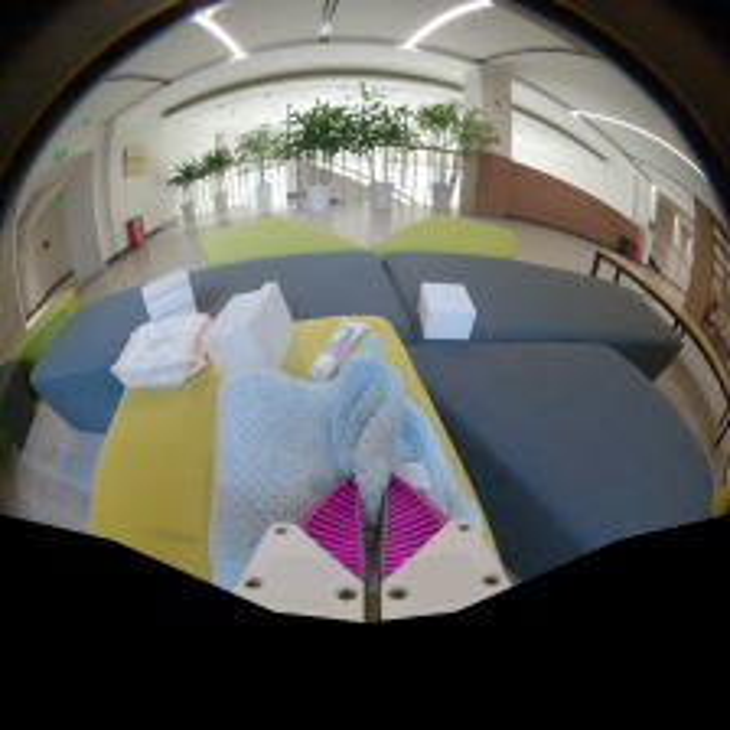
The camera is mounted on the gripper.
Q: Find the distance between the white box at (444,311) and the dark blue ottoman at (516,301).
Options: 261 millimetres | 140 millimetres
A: 261 millimetres
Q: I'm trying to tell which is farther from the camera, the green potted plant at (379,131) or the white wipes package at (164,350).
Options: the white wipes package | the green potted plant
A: the green potted plant
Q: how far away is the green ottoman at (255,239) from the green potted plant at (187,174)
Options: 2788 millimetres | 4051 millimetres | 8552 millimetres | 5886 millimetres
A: 5886 millimetres
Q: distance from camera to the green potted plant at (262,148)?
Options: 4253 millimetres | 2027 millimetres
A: 4253 millimetres
